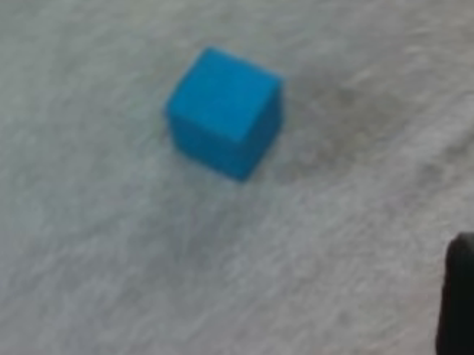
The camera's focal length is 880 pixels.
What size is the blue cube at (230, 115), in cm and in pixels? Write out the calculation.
Physical span ≈ 4.8 cm
Edges: (176, 88), (274, 137)
Span in the image = sqrt((274 - 176)^2 + (137 - 88)^2) = 110 px
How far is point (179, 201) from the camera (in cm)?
36.8
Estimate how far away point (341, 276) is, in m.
0.341
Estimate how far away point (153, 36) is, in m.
0.411
